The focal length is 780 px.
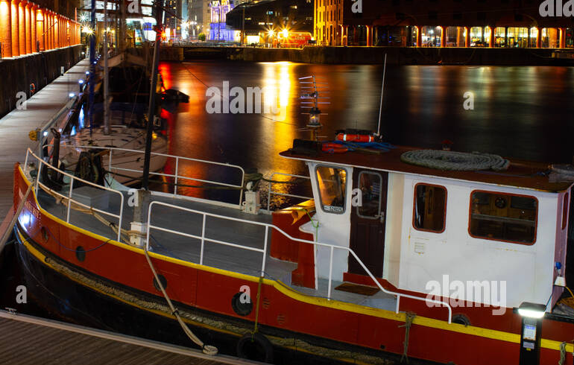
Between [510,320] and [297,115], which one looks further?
[297,115]

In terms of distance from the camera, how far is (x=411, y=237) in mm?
10443

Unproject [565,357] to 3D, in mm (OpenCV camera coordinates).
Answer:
(3371, 2121, 9827)

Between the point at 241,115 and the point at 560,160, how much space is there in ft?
86.2

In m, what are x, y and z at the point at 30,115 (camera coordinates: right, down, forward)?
(-12.73, -3.30, 38.04)

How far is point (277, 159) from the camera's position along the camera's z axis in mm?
39406

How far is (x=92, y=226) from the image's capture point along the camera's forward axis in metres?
13.8

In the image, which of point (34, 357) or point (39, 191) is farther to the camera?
point (39, 191)

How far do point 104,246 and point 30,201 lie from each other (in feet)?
11.7

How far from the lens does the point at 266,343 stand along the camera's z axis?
36.1ft

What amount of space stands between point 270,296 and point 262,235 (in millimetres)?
2306

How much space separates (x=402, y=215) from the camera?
1044 centimetres

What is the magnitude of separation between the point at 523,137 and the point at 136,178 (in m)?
34.9

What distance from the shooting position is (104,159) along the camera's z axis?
26273 millimetres

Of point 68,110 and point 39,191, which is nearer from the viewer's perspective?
point 39,191

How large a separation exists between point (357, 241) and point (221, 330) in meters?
2.47

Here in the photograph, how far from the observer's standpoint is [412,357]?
410 inches

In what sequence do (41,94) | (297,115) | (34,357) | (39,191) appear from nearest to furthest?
(34,357)
(39,191)
(41,94)
(297,115)

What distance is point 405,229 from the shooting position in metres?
10.5

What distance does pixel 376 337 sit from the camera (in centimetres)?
1055

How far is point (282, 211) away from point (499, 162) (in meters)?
3.45

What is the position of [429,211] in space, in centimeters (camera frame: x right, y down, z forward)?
(185, 37, 1032)

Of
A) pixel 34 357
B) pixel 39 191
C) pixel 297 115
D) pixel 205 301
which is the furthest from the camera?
pixel 297 115
